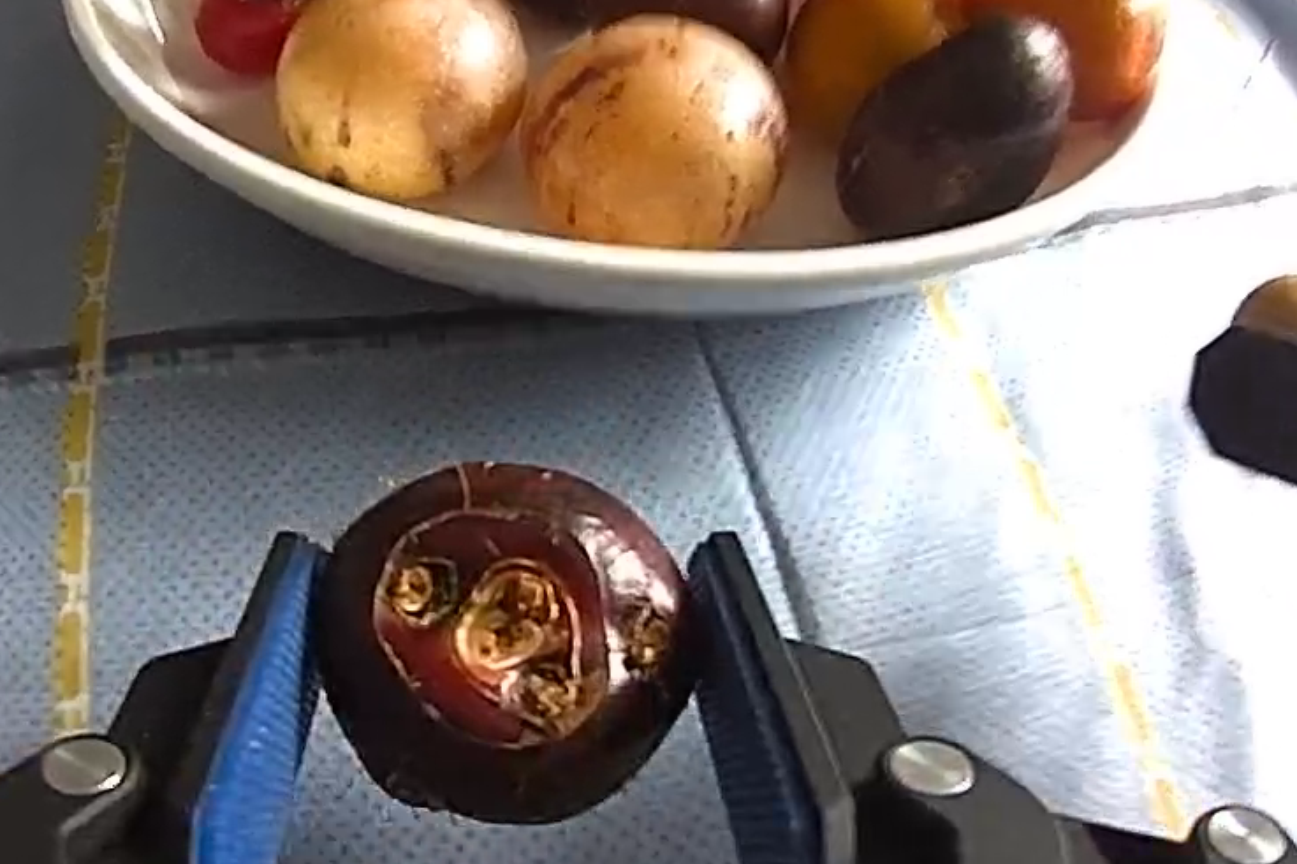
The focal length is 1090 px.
1. Please report the distance between the lens and the dark purple fruit at (504, 674). I need it in cm. Return JSON.
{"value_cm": 10.1}
2. How wide does the dark purple fruit at (504, 674) measure? I need it in cm. Return JSON.
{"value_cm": 3.6}
3. In this picture, how far from the camera is the dark plum-like fruit at (954, 143)? I need it in cm. Return JSON.
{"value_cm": 16.3}
4. What is the direct line distance between the dark plum-like fruit at (954, 143) and the dark purple fruit at (504, 674)? I need it in cm. Return JSON.
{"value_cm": 11.4}
